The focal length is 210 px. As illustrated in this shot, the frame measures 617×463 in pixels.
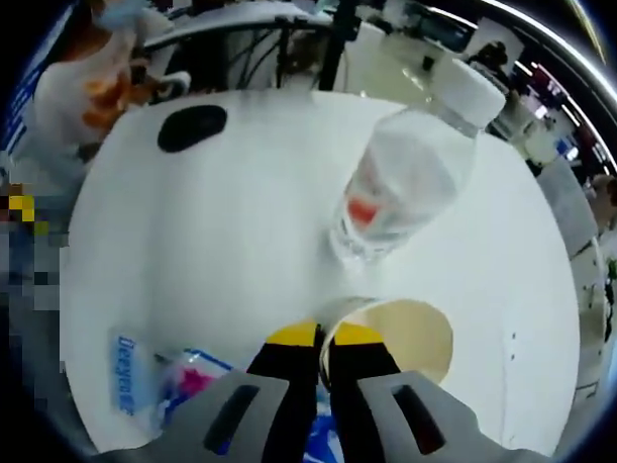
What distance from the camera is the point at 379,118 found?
31.3cm

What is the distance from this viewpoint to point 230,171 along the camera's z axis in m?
0.219

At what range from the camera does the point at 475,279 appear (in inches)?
8.02

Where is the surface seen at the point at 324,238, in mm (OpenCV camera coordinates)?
(15, 6, 201)

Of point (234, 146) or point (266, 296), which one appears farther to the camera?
point (234, 146)

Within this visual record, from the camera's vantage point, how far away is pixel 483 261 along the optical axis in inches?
8.56

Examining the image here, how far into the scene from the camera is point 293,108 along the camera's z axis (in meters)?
0.287

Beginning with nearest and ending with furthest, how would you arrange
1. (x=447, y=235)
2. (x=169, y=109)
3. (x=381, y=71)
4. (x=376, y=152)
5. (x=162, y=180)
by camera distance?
(x=376, y=152) → (x=162, y=180) → (x=447, y=235) → (x=169, y=109) → (x=381, y=71)

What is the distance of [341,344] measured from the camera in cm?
7.9

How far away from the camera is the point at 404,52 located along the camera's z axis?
9.443ft

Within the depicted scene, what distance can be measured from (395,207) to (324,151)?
0.176 m

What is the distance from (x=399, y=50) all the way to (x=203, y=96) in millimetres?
4838

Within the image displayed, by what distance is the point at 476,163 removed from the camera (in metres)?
0.322

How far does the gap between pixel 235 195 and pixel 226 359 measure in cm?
15.4

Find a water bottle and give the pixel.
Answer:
(403, 181)

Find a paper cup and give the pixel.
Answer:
(403, 338)

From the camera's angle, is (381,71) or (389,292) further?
(381,71)

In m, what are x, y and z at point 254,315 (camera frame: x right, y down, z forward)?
(-0.044, 0.069, 0.161)

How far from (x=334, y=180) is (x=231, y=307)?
6.62 inches
